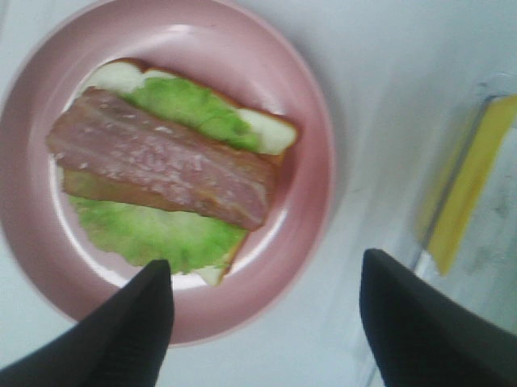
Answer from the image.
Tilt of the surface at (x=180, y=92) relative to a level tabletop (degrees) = 7
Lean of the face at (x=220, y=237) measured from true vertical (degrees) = 83
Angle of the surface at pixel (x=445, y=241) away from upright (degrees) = 5
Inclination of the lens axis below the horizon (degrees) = 80
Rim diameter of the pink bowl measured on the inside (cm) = 19.9
